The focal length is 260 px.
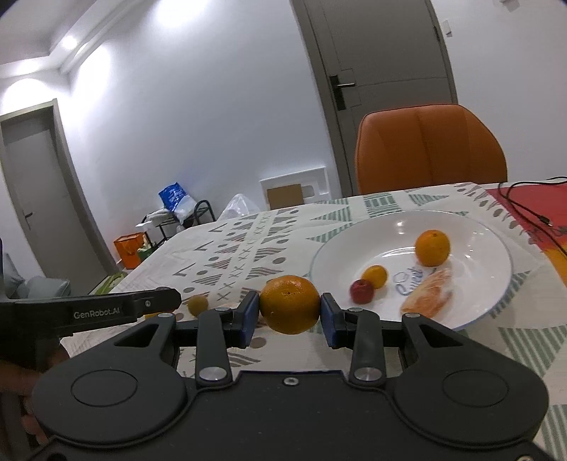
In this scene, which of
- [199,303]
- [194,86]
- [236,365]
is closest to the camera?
[236,365]

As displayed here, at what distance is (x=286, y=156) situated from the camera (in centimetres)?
173.0

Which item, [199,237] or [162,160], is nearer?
[199,237]

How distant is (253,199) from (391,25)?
1.568 m

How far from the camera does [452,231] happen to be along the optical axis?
0.272m

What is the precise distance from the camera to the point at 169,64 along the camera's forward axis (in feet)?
5.041

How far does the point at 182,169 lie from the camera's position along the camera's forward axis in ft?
6.320

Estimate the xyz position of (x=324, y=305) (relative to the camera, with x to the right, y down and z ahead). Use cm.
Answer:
(1.5, 3.3, 11.8)

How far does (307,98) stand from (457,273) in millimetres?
1575

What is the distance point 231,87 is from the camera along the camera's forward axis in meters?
1.573

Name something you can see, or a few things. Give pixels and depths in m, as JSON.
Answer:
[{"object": "white round plate", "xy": [495, 294], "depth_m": 0.164}, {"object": "large orange", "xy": [290, 305], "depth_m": 0.121}]

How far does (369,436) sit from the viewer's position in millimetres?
37

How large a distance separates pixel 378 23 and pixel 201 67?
1238 millimetres

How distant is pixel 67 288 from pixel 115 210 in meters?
1.370

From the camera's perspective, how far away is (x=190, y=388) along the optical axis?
0.166 feet

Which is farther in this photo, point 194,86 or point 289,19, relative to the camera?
point 194,86

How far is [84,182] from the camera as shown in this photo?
81.46 inches

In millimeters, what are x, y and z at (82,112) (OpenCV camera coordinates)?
(-2112, -1225, 1829)
